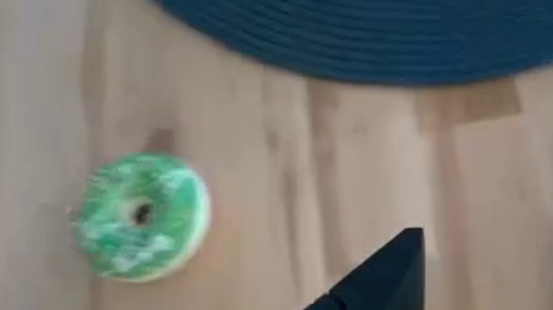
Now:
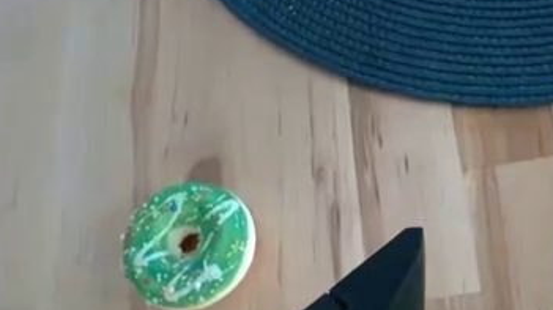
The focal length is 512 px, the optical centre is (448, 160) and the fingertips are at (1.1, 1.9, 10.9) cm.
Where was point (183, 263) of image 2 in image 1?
[134, 234]
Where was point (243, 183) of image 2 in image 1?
[197, 152]
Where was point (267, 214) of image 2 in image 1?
[220, 183]
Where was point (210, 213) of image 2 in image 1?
[158, 183]
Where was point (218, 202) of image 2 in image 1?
[165, 172]
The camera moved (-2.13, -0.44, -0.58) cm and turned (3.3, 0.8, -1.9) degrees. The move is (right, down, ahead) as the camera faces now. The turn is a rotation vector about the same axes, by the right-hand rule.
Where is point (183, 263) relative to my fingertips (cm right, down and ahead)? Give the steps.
Same point in image 1: (134, 234)
Lens distortion: small
With the camera's turn undone = (134, 234) rotated by (-3.3, -0.8, 1.9) degrees = (118, 254)
Disparity in x = 118 - 183 = -65 px
Pixels from centre = 118 - 448 = -330 px
Depth = (focal length · move right - pixels from centre · move ahead) / disparity = (512 · (-2.13) - (-330) · (-0.58)) / (-65) = (-1090.56 - 191.4) / (-65) = -1281.96 / (-65) = 19.7 cm
Right of the camera = (x - centre x) · depth / focal length = (183 - 448) · 19.7 / 512 = -10.2 cm
Down from the camera = (y - centre y) · depth / focal length = (263 - 160) · 19.7 / 512 = 4.0 cm
From the fingertips = (right, down, depth) - fingertips = (-10.2, 4.0, 19.7) - (1.1, 1.9, 10.9) = (-11.3, 2.1, 8.8) cm
Would closing now pinch that exact spot? no
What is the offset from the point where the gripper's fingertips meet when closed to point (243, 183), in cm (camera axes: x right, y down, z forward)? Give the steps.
Same point in image 1: (197, 152)
Lens distortion: small
With the camera's turn undone = (197, 152) rotated by (-3.3, -0.8, 1.9) degrees = (188, 173)
Disparity in x = 188 - 243 = -55 px
Pixels from centre = 188 - 448 = -260 px
Depth = (focal length · move right - pixels from centre · move ahead) / disparity = (512 · (-2.13) - (-260) · (-0.58)) / (-55) = (-1090.56 - 150.8) / (-55) = -1241.36 / (-55) = 22.6 cm
Right of the camera = (x - centre x) · depth / focal length = (243 - 448) · 22.6 / 512 = -9.0 cm
Down from the camera = (y - centre y) · depth / focal length = (183 - 160) · 22.6 / 512 = 1.0 cm
From the fingertips = (right, down, depth) - fingertips = (-9.0, 1.0, 22.6) - (1.1, 1.9, 10.9) = (-10.1, -0.9, 11.7) cm
Would closing now pinch that exact spot? no
